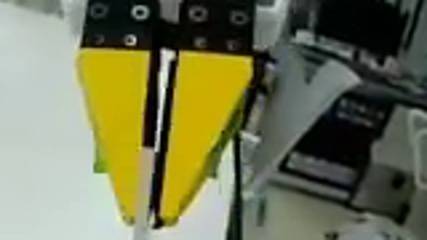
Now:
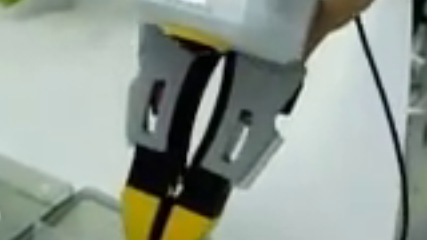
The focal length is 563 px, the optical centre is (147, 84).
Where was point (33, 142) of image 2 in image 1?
out of view
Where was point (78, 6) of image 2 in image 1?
out of view
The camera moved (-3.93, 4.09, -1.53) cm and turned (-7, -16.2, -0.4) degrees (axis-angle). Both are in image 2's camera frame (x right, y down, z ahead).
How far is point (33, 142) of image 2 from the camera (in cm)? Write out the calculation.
Same point in image 1: out of view, so can't triangulate
Depth by eye ≈ 44.0 cm
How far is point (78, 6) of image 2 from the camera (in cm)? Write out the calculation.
Same point in image 1: out of view, so can't triangulate
Depth by eye ≈ 81.0 cm
